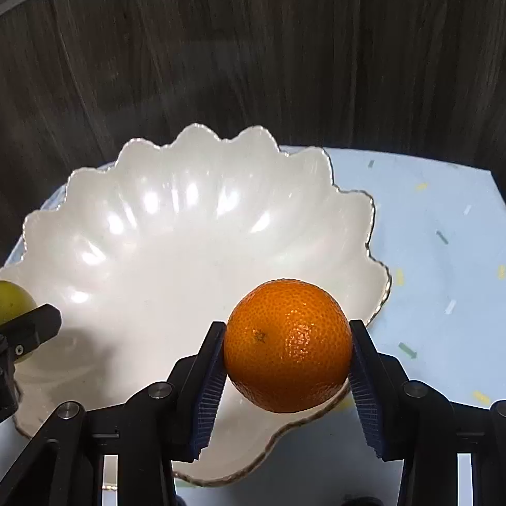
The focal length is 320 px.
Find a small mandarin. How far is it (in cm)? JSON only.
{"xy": [288, 342], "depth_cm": 9.1}
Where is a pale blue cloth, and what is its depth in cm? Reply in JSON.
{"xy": [470, 322], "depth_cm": 21.0}
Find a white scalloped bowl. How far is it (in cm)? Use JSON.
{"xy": [152, 246], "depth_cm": 27.0}
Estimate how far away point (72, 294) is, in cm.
22.8
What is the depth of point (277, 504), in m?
0.144
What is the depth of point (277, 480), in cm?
15.5
